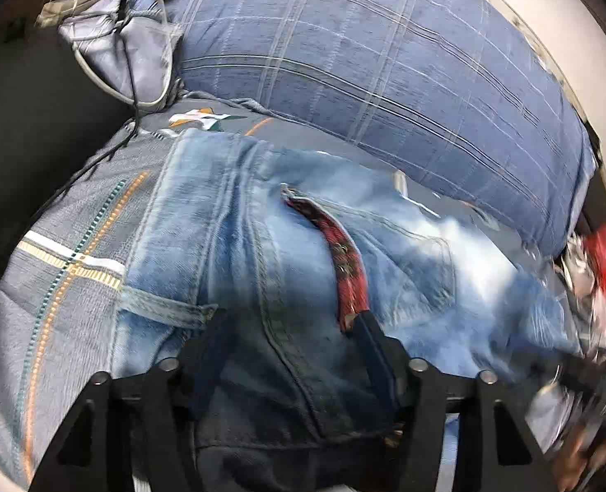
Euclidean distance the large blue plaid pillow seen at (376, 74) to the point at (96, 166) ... 14.8 inches
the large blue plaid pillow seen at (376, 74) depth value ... 11.8 inches
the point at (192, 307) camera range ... 4.1 inches
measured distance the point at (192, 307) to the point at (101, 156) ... 7.8 inches
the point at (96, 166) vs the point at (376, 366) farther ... The point at (96, 166)
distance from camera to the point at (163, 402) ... 2.0 inches
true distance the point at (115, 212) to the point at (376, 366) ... 7.8 inches
